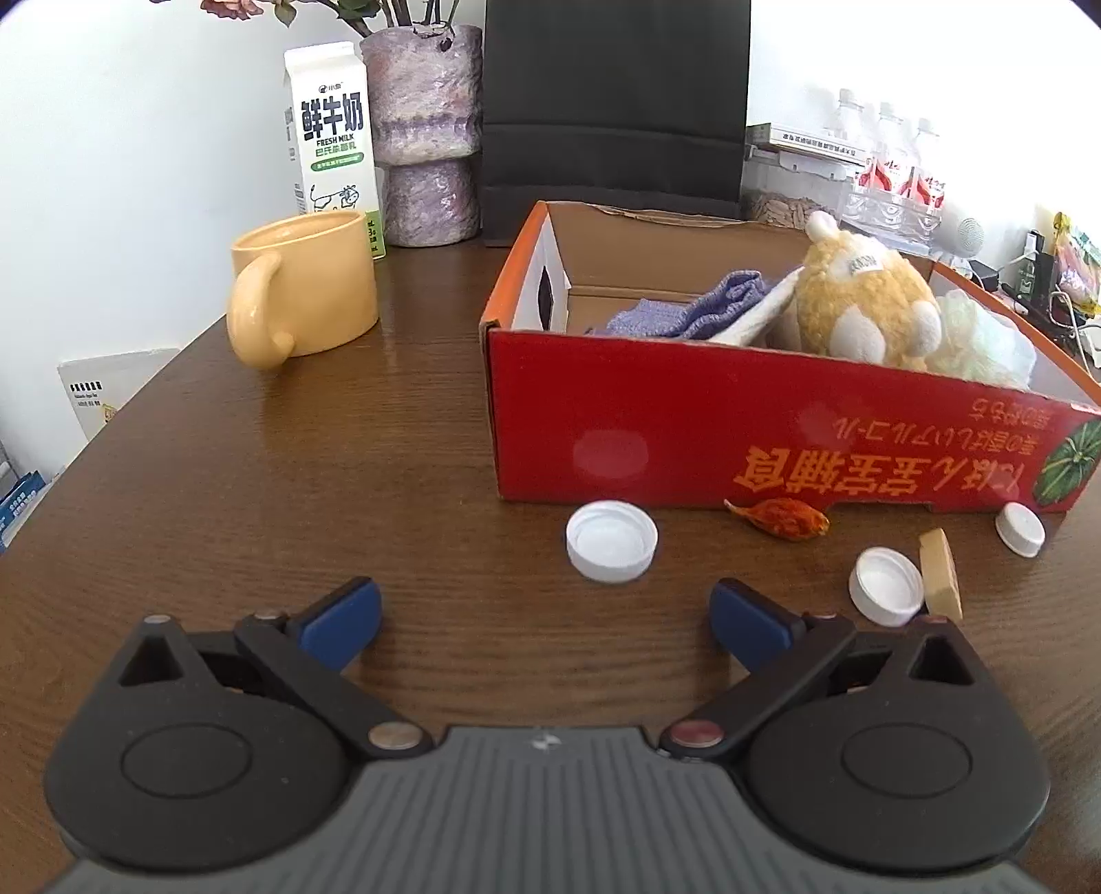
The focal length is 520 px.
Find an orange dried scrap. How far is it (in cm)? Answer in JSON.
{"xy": [782, 516], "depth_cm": 17.3}
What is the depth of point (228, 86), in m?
0.439
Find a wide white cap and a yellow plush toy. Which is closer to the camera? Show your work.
Wide white cap: pixel (610, 535), depth ≈ 16.7 cm
Yellow plush toy: pixel (866, 305), depth ≈ 13.5 cm
Depths: 13.5 < 16.7
Answer: yellow plush toy
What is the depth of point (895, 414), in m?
0.149
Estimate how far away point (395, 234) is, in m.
0.488
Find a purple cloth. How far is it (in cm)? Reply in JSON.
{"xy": [740, 290], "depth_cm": 19.8}
